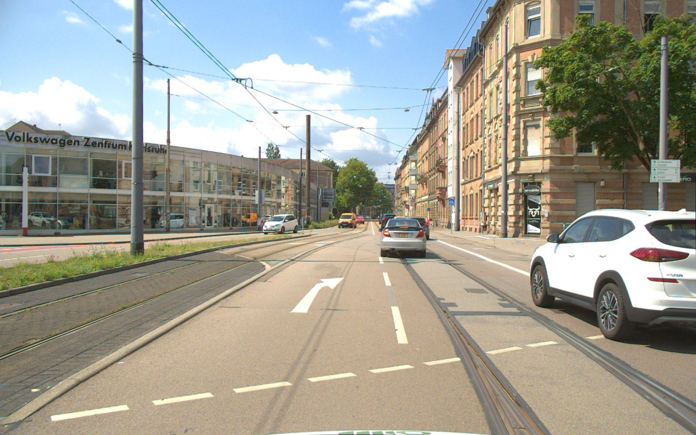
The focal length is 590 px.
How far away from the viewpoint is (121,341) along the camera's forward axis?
718cm

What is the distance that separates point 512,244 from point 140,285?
22.6 m

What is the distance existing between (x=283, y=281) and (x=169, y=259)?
6590 millimetres

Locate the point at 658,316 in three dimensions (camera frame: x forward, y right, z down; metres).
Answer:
(6.68, 3.48, 1.11)

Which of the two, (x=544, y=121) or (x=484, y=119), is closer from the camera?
(x=544, y=121)

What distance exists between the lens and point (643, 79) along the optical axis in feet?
80.2

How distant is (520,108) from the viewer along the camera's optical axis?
37154 mm

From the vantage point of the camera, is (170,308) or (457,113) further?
(457,113)

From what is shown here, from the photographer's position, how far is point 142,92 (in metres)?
18.5

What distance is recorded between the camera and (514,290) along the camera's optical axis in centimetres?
1246

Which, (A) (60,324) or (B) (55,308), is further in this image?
(B) (55,308)

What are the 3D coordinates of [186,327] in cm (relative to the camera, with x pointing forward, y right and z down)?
(801, -229, 147)

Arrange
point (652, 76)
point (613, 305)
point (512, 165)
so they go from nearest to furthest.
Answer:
point (613, 305)
point (652, 76)
point (512, 165)

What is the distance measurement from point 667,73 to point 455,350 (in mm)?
17867

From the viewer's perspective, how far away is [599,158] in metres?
35.6

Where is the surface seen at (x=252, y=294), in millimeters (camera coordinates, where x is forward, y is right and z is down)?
(11435, -1974, 1492)

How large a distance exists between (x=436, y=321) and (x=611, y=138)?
23.9 metres

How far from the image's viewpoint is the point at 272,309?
9609 millimetres

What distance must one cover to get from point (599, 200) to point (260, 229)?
32.5 meters

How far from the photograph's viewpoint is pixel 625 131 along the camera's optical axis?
28686 mm

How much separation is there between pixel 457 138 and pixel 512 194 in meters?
20.3

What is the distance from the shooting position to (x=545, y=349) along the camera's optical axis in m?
6.99

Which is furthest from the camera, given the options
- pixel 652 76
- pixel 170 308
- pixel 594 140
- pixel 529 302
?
pixel 594 140
